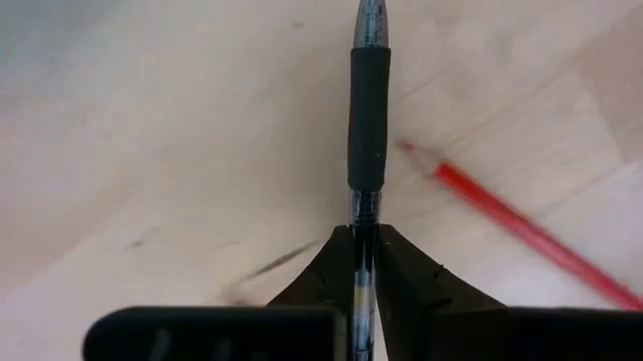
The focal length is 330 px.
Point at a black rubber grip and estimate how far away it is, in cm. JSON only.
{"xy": [369, 58], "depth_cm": 8.0}
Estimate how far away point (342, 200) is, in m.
0.118
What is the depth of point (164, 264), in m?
0.124
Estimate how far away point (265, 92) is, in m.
0.108
